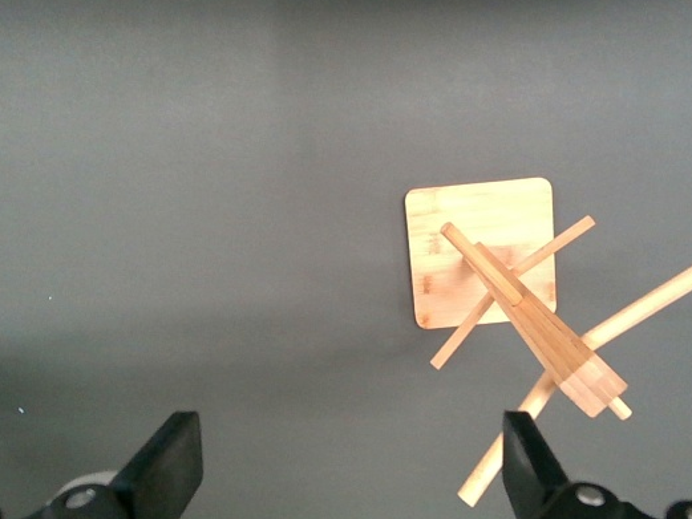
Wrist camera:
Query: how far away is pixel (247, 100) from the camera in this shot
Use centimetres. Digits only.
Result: 56.6
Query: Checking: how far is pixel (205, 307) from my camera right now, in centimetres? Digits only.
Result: 61.4
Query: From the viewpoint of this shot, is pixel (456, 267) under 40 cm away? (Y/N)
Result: N
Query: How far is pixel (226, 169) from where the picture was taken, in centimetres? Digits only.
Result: 58.2
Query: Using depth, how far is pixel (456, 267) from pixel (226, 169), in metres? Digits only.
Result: 0.280
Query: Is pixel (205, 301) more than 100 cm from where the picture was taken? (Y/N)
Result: N
